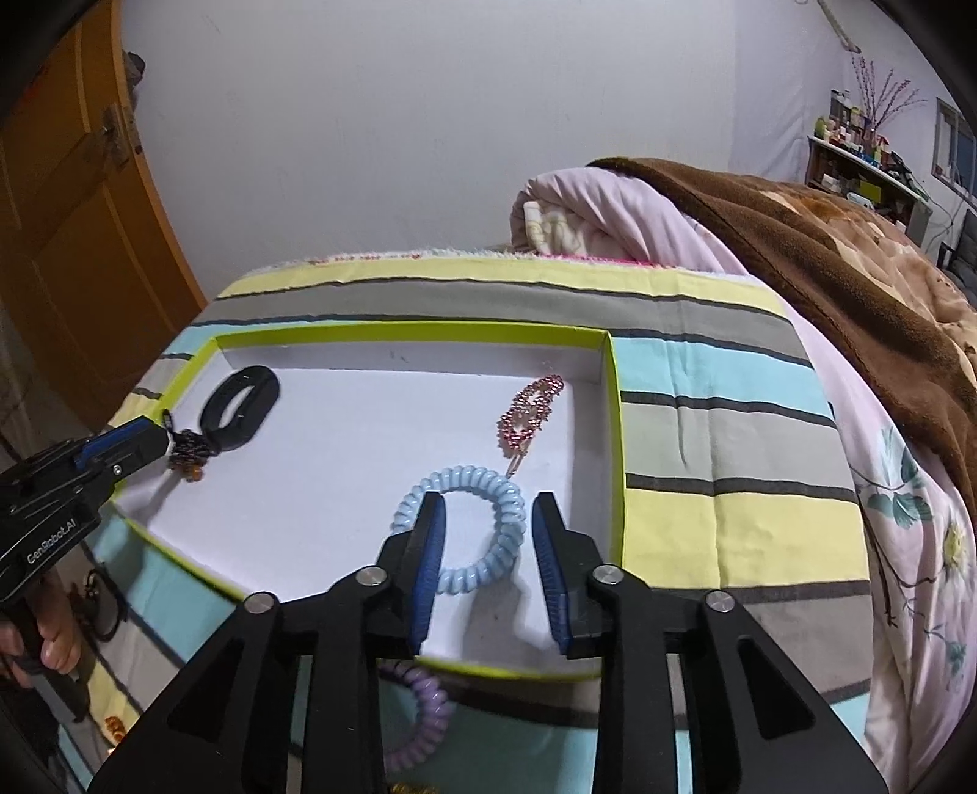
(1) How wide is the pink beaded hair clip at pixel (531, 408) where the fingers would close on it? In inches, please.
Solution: about 0.8 in
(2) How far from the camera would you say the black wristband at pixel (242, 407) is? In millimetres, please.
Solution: about 189 mm
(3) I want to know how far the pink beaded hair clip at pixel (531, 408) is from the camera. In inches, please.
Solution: about 7.2 in
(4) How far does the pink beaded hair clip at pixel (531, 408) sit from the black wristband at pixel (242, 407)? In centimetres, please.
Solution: about 16.7 cm
